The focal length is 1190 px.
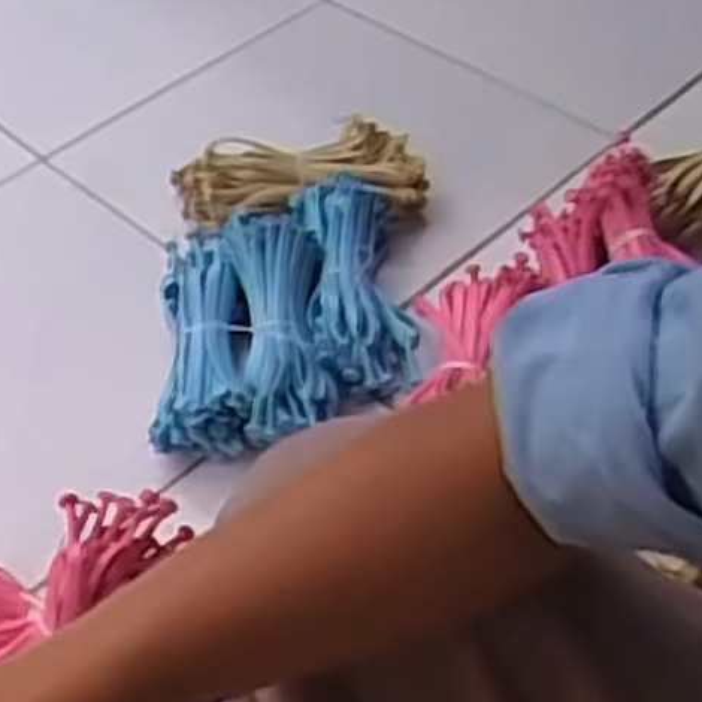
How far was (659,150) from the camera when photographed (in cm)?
115.8

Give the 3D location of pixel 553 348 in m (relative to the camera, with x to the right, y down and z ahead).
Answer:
(0.059, -0.001, 0.353)

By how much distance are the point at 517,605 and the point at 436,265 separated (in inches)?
26.68

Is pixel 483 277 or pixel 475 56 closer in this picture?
pixel 483 277

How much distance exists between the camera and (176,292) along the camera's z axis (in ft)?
3.103

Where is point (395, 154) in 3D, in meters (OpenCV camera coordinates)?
(0.038, -0.169, 1.024)

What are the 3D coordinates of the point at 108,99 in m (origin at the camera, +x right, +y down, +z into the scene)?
(-0.330, -0.342, 1.596)

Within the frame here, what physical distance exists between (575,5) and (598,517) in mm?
1157

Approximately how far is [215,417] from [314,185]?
0.255 metres

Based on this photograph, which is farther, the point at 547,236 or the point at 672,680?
the point at 547,236

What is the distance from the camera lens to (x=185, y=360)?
86.9 centimetres

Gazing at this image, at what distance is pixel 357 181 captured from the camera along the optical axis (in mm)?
980

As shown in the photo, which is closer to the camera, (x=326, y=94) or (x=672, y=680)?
(x=672, y=680)

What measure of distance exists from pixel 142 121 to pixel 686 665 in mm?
943

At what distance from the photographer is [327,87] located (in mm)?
1338

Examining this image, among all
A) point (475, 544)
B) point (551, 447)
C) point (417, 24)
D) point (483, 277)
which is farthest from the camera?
point (417, 24)

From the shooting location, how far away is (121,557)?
738 millimetres

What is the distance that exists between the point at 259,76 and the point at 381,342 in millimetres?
479

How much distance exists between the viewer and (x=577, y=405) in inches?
13.32

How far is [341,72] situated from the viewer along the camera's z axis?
51.98 inches

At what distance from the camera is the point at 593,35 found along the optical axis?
142.9 cm

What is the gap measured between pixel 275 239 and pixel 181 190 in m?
0.157

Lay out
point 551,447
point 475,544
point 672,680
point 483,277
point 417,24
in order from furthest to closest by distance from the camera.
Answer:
point 417,24
point 483,277
point 672,680
point 475,544
point 551,447
